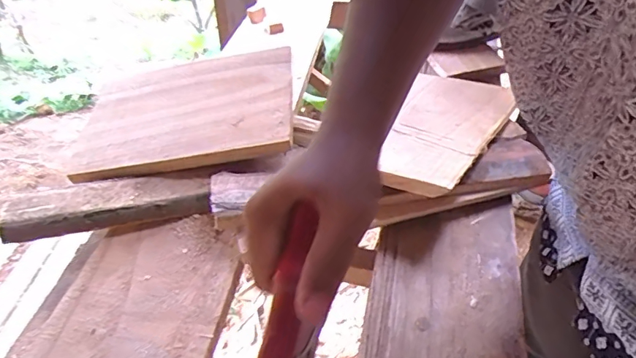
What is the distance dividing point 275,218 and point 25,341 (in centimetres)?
38.5

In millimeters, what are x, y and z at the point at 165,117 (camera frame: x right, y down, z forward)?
(-210, -84, 647)

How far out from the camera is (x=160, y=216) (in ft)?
1.86

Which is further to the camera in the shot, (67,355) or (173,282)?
(173,282)

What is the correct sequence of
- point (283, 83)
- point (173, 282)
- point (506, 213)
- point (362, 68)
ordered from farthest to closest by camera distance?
1. point (283, 83)
2. point (506, 213)
3. point (173, 282)
4. point (362, 68)

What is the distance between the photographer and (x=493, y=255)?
53.2 cm

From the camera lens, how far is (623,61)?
0.26 metres

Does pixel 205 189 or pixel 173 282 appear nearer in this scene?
pixel 173 282

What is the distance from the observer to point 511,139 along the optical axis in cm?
66.0

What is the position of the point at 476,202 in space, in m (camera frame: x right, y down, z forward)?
(0.193, 0.028, 0.573)

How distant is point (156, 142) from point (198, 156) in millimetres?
70

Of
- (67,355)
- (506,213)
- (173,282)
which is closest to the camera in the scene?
(67,355)

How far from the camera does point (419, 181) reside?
1.661ft

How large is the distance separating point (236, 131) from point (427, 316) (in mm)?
316

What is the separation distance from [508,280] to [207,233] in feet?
1.12

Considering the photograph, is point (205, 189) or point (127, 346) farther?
point (205, 189)

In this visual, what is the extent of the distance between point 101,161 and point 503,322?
0.52 meters

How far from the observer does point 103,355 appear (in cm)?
44.9

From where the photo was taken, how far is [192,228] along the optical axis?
56.5cm

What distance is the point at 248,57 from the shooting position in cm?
69.9

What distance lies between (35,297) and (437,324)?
7.436 feet

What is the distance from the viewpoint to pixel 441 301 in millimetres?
488

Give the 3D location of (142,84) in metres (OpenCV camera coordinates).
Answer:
(-0.264, -0.143, 0.710)
